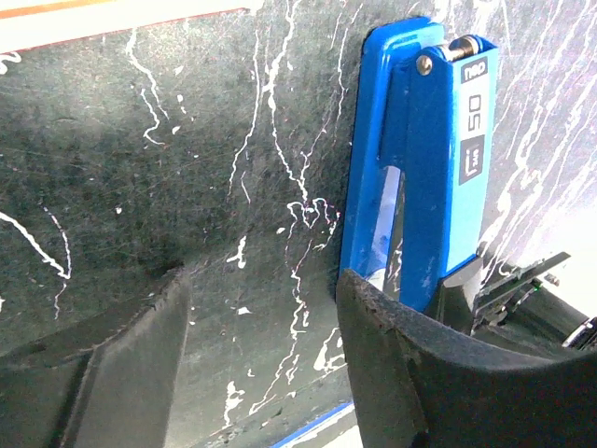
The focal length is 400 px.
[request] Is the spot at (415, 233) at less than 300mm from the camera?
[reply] yes
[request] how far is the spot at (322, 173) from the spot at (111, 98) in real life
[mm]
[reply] ~86mm
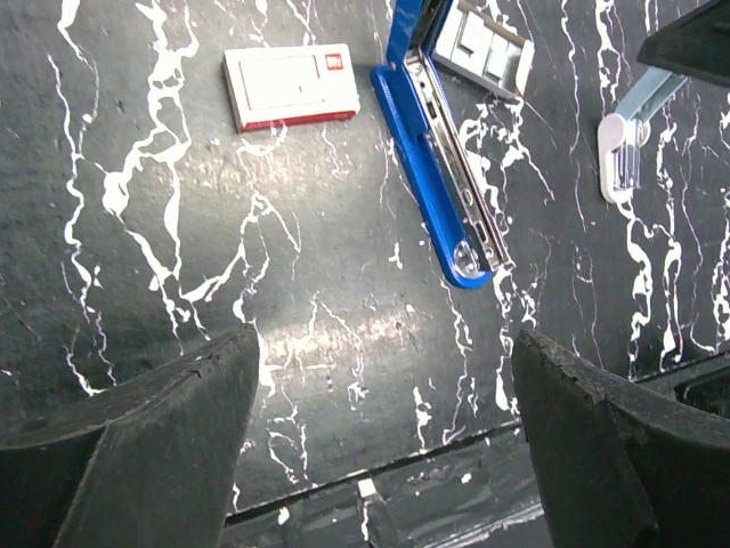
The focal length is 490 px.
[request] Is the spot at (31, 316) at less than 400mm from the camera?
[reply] yes
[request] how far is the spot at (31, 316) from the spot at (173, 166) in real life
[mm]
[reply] ~101mm
